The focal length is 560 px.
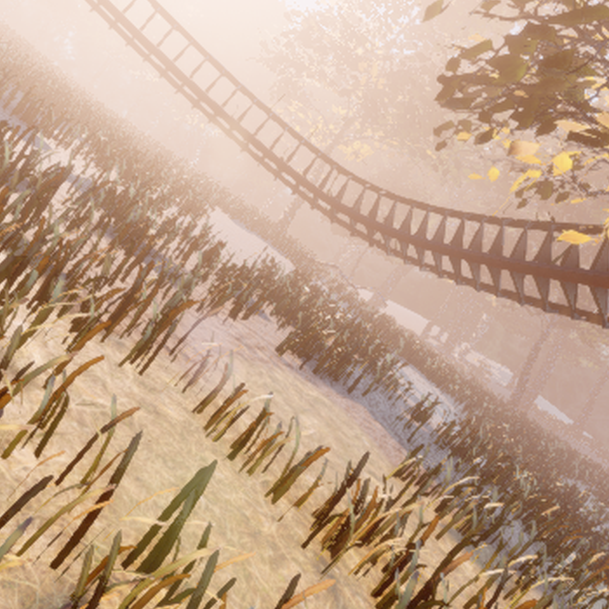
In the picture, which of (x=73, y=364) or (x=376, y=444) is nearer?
(x=73, y=364)

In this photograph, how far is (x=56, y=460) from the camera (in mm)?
5173

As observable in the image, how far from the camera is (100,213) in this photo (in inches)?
521

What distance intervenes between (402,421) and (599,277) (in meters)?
7.30

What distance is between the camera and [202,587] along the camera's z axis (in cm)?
371

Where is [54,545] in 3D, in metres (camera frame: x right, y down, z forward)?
(-2.00, 1.89, 4.41)

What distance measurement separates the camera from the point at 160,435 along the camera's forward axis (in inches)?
273

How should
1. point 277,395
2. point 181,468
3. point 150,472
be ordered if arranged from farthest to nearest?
1. point 277,395
2. point 181,468
3. point 150,472

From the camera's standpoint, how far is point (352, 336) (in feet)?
76.2

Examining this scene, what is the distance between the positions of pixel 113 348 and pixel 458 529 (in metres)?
8.49

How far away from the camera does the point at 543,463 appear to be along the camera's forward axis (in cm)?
3420

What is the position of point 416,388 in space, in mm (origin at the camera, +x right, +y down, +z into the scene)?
(4862, 3671, 27242)

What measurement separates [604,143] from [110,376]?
25.5 ft

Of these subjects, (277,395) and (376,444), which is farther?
(376,444)

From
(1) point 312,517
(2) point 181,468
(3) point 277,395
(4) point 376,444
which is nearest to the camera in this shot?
(2) point 181,468

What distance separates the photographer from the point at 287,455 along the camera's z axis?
9.43 m

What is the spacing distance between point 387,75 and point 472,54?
2774 centimetres

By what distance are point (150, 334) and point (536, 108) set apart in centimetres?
678

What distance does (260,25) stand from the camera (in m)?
73.6

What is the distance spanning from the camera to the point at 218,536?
6196mm

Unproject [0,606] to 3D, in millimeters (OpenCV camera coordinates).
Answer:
(-2029, 1984, 3688)

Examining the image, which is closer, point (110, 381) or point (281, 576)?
point (281, 576)

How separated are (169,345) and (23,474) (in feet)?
15.9
